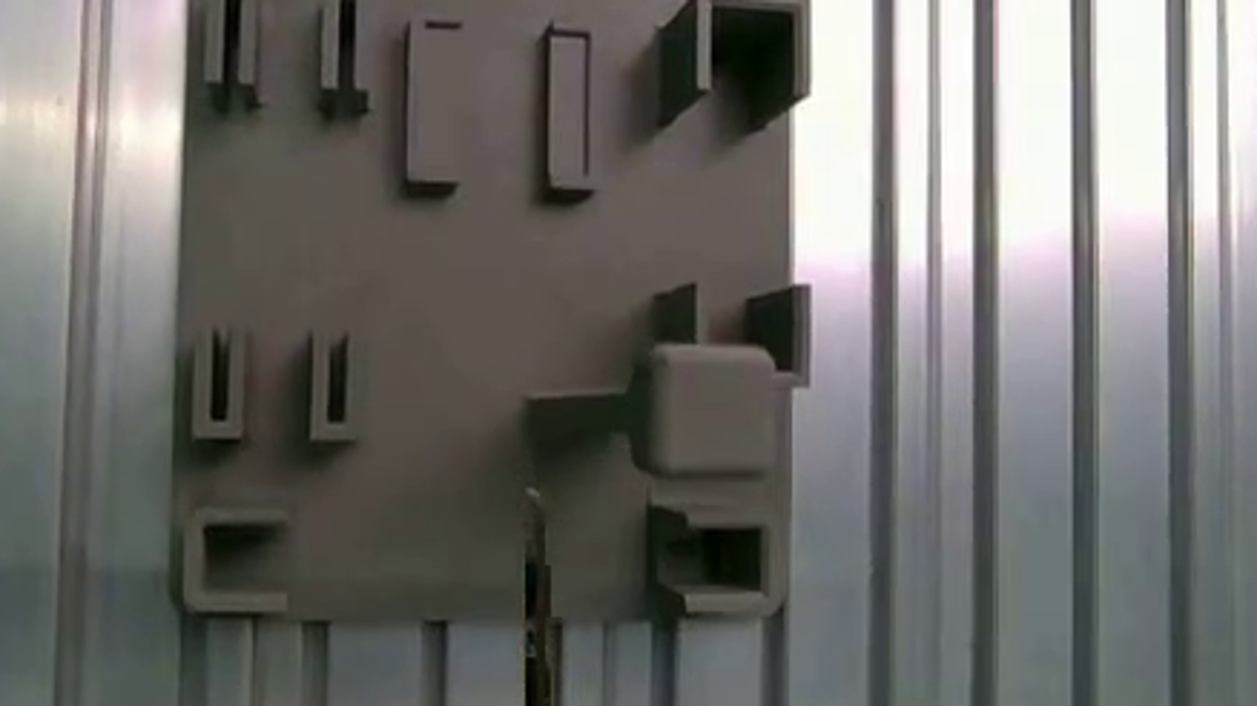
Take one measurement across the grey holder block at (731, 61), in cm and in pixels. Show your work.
Physical size ≈ 4.9 cm
Endpoints: (658, 61), (807, 61)
Size in the image = 807 - 658 = 149 px
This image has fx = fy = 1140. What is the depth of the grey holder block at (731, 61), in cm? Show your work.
Depth = focal length * physical size / size in the image = 1140 * 4.9 / 149 = 37.5 cm
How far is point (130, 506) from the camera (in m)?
0.368
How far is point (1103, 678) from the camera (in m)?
0.408
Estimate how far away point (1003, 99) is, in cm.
41.4
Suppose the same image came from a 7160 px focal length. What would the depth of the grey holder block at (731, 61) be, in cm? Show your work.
Depth = focal length * physical size / size in the image = 7160 * 4.9 / 149 = 235.5 cm
